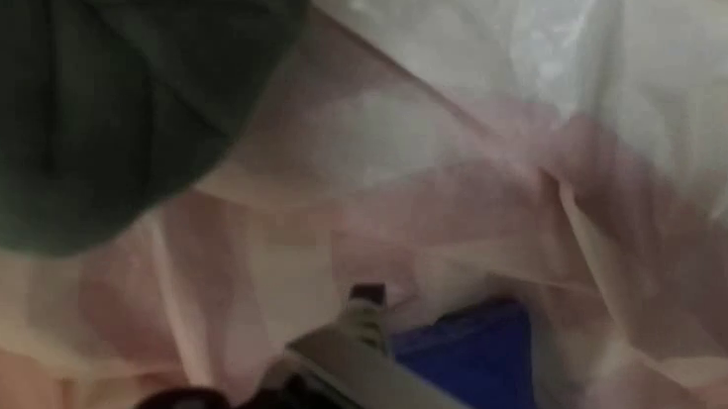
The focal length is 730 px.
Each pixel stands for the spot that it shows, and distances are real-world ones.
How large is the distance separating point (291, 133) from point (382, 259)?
0.043 m

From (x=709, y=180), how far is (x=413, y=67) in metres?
0.082

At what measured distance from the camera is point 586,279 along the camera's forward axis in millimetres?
197

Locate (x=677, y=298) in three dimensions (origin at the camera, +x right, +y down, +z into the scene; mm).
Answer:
(87, 26, 193)

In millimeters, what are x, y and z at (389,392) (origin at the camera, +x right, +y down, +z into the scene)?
(4, 27, 104)

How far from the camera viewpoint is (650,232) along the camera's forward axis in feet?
0.620

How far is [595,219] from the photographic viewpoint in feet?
0.622

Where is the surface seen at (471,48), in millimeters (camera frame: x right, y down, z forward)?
(26, -37, 172)

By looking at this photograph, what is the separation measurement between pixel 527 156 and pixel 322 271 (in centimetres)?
6.6

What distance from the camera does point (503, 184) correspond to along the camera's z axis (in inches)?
7.44

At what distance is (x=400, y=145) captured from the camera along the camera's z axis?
0.188 metres

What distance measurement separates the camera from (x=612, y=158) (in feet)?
0.594

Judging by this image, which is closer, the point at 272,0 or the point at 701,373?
the point at 272,0

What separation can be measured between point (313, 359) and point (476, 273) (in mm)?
92

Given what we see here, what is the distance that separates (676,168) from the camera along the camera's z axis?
0.590ft

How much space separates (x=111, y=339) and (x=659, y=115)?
163 mm

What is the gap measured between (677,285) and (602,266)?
0.023 metres

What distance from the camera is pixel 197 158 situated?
17.0 cm

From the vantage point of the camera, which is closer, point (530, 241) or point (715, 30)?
point (715, 30)

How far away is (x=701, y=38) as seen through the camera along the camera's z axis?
0.164 meters
